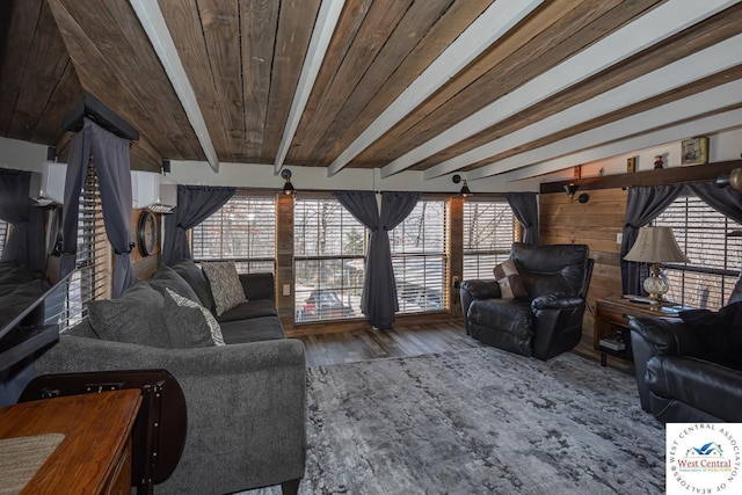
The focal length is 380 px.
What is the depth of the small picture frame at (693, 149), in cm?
360.0
